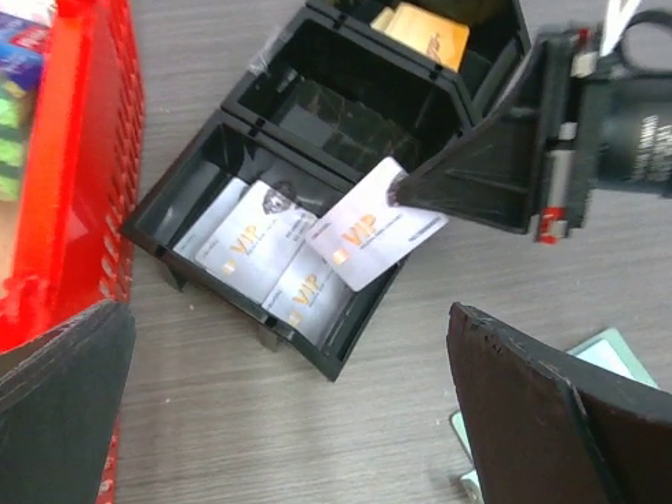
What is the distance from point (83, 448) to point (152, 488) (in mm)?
303

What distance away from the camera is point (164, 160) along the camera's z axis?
0.47m

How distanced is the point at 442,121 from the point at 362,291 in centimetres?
16.5

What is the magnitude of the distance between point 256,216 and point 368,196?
119 mm

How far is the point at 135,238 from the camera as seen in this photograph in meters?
0.36

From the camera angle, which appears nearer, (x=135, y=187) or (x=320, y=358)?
(x=320, y=358)

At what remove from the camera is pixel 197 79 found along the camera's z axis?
0.50 meters

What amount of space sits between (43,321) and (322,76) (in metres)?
0.37

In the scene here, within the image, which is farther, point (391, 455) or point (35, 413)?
point (391, 455)

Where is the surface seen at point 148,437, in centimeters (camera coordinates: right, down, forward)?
(-13.8, 13.6, 38.6)

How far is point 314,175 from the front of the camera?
0.39 meters

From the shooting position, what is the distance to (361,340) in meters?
0.43

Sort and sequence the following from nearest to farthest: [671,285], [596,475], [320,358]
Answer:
[596,475], [320,358], [671,285]

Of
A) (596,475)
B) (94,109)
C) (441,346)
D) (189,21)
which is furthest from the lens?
(189,21)

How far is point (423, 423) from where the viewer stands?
16.23 inches

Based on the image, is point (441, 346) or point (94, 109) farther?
point (441, 346)

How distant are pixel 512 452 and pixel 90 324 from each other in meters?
0.10

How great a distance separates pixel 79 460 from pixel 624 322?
0.46 m

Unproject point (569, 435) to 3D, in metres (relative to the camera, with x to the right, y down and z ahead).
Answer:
(0.036, 0.029, 0.086)

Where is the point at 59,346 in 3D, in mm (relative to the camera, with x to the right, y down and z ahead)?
(-55, 19, 104)

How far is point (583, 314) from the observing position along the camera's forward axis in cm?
45.7

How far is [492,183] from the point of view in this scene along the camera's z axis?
0.960ft

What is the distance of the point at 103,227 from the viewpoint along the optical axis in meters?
0.32
